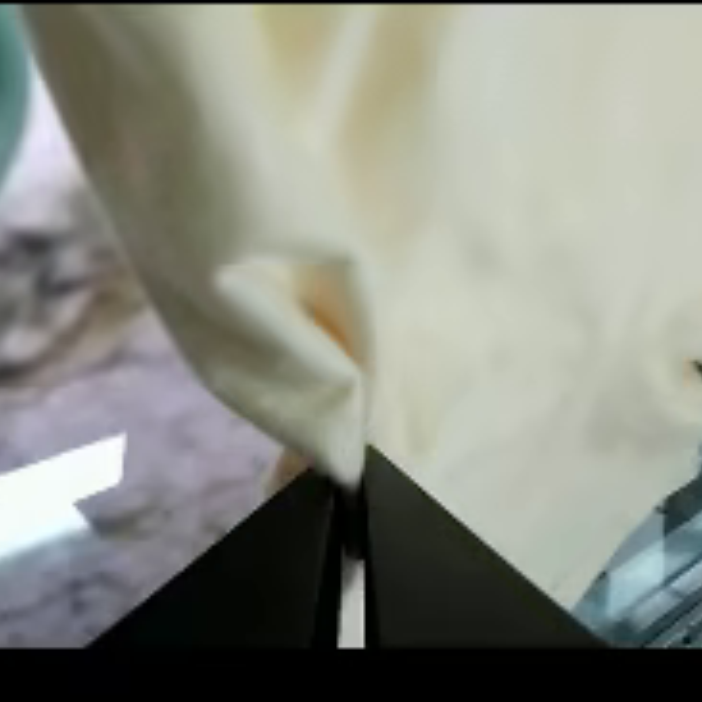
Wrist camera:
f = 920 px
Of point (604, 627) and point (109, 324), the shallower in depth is point (109, 324).
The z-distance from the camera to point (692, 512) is 16.3 in.
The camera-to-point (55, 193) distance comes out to 5.6 in.
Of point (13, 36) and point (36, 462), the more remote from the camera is point (36, 462).
